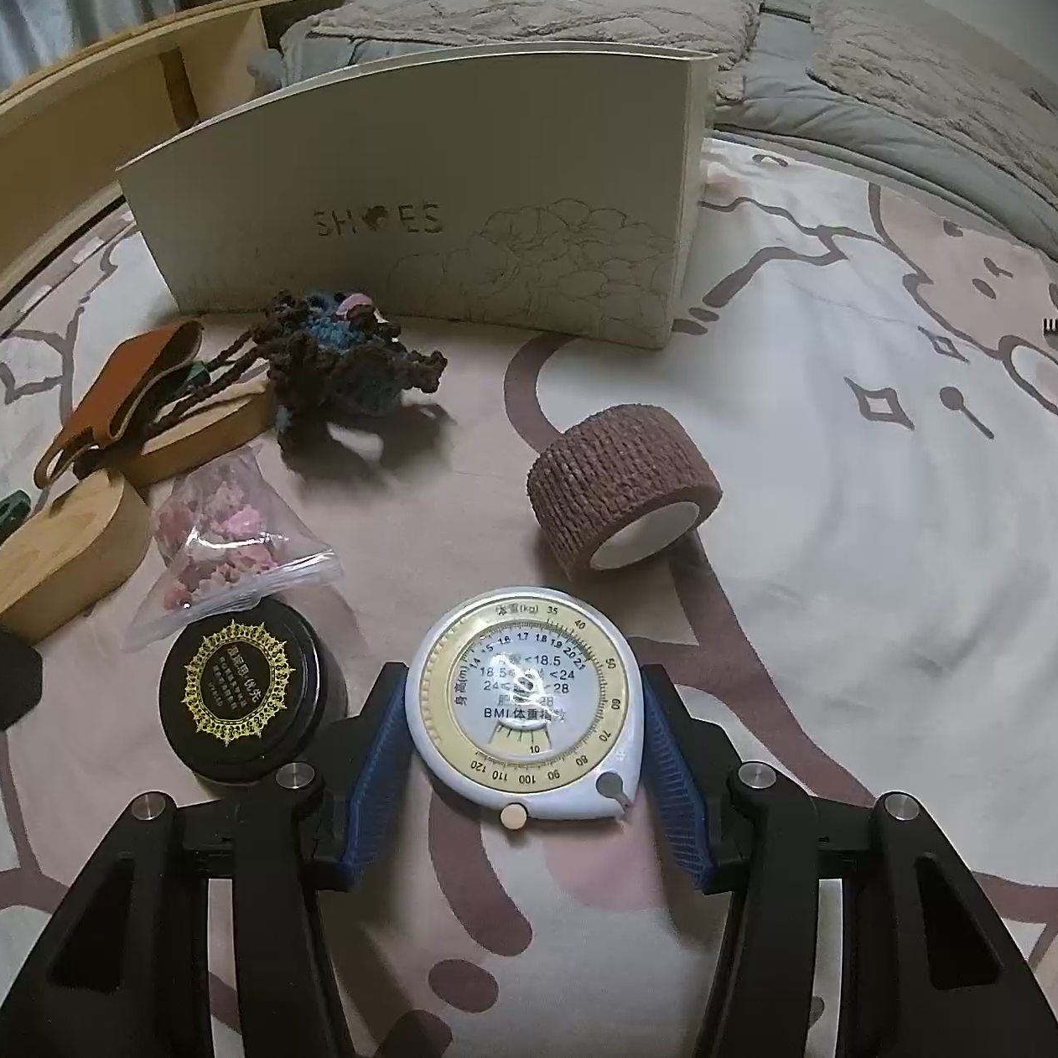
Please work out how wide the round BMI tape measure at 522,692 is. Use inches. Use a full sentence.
A grasp on the round BMI tape measure at 522,692 requires a jaw opening of about 2.0 inches.

